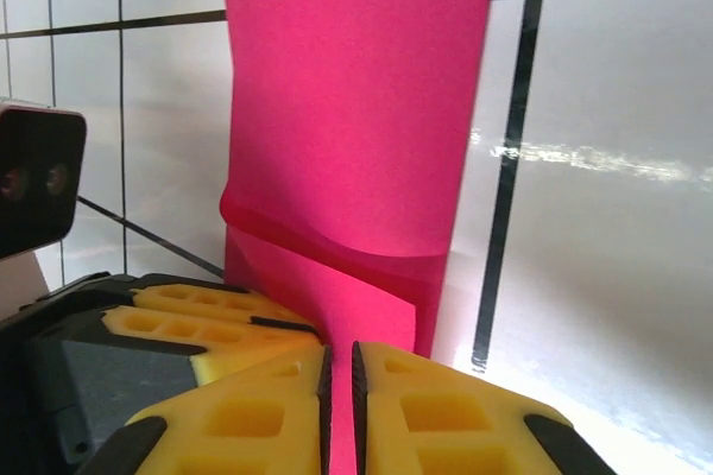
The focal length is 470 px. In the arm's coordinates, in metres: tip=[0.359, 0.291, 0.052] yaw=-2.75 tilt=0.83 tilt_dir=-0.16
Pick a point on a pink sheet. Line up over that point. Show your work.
Pink sheet: at (358, 2)
Going straight down, the gripper lands at: (445, 317)
Error right in the image ≈ -0.024 m
Error up in the image ≈ 0.086 m
Image right, in the arm's axes = (cos(yaw), sin(yaw)) = (cos(-2.75), sin(-2.75)) = (-0.924, -0.382)
Image up, in the arm's axes = (-sin(yaw), cos(yaw)) = (0.382, -0.924)
Move = error right × image right + error up × image up = -0.024 × (-0.924, -0.382) + 0.086 × (0.382, -0.924) = (0.055, -0.070) m
Goal = tip + move = (0.359, 0.291) + (0.055, -0.070) = (0.414, 0.221) m
Length of the move = √(0.055² + (-0.070)²) = 0.089 m
Lined up before the move (within 0.02 m)? 0.089 ≥ 0.02, so no
